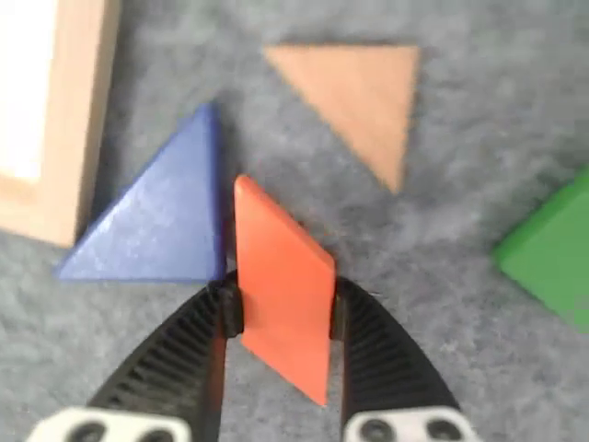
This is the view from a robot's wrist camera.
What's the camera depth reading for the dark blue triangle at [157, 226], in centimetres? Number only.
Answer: 11
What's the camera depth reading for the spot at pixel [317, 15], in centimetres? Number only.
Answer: 9
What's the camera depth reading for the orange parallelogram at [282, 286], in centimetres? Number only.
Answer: 11
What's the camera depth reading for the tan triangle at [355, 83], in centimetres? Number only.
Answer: 9
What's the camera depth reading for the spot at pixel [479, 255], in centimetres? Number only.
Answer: 12
